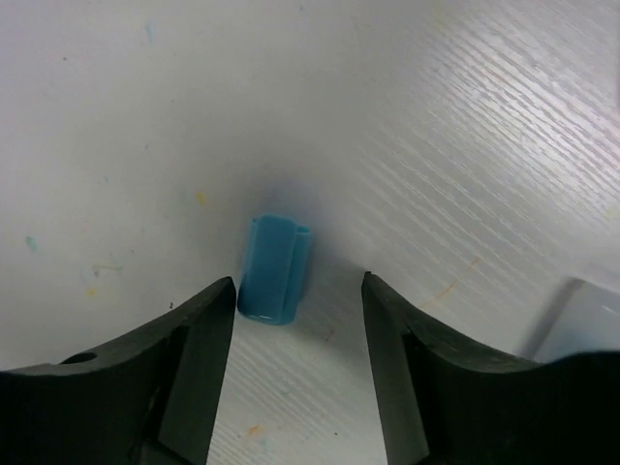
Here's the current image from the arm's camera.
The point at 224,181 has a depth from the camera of 5.9 in.
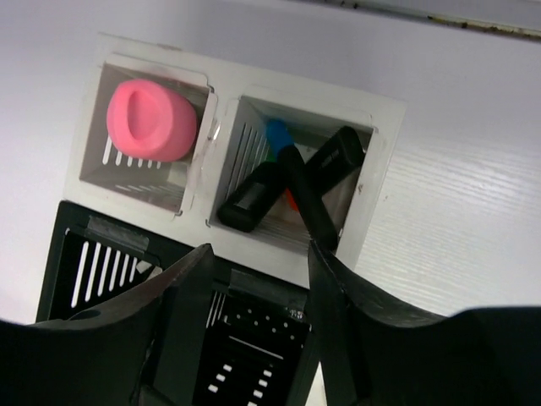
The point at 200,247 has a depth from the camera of 5.3 in.
